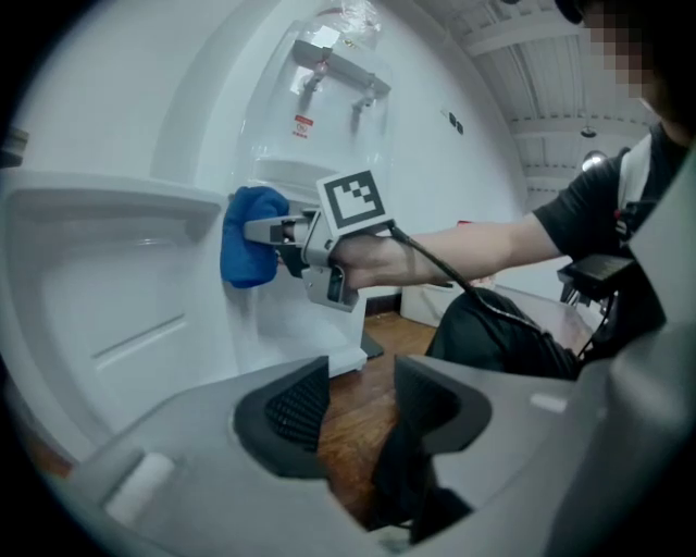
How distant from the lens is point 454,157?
839 mm

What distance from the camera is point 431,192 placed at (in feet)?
2.608

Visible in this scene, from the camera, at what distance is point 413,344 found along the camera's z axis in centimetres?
56.9

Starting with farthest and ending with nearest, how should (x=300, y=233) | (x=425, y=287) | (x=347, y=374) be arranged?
(x=425, y=287), (x=347, y=374), (x=300, y=233)

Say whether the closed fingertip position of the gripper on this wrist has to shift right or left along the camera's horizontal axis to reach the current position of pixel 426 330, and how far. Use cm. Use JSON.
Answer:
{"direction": "right", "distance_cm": 32.9}

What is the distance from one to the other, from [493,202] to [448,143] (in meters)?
0.934

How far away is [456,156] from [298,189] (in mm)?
1217

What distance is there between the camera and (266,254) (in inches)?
8.34

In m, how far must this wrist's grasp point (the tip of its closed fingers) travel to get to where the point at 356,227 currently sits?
0.110

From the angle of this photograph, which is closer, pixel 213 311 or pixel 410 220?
pixel 213 311

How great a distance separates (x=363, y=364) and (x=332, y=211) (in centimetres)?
43.7

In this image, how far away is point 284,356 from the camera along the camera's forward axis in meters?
0.341

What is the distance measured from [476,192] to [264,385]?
163.3cm

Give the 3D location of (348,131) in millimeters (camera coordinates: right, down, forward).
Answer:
(-7, -300, 270)

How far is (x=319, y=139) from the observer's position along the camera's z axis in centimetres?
24.8

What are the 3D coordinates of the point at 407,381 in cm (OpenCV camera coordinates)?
(3.6, 6.8, 9.3)

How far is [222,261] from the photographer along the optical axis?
19.9 cm

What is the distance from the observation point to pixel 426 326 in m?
0.713

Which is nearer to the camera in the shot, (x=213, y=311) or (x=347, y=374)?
(x=213, y=311)

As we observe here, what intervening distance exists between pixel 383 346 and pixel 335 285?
444 mm

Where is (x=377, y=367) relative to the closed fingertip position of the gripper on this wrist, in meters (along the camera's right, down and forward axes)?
(0.068, 0.210, 0.331)

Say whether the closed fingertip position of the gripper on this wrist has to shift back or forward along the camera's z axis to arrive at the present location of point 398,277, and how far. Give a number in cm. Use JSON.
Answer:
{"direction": "forward", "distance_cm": 7.8}

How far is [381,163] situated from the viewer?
12.17 inches

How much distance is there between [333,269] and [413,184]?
78.0 cm

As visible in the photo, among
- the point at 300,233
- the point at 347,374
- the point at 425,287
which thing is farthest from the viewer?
the point at 425,287

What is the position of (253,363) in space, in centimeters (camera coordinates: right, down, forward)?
(-20.0, 17.7, 28.4)

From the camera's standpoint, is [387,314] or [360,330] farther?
[387,314]
